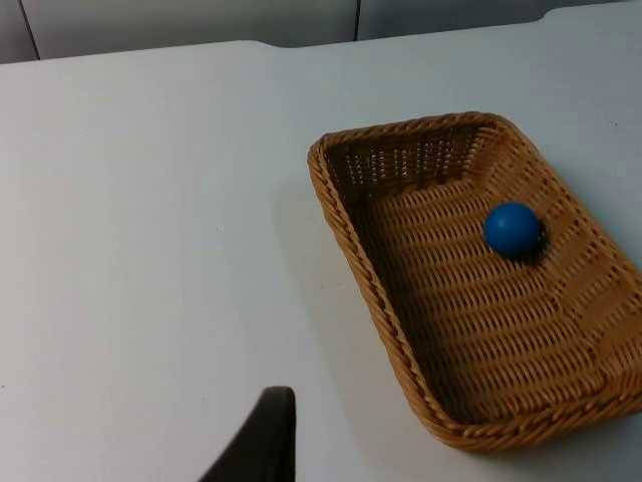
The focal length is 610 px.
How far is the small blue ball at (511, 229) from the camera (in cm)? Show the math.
Real size ≈ 4.4 cm
Opposite edges: (484, 229), (540, 229)
Apparent size = 540 - 484 = 56 px
Depth = focal length × real size / apparent size = 610 × 4.4 / 56 = 47.9 cm
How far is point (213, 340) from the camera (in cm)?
46.8
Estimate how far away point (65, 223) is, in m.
0.542
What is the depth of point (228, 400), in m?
0.436
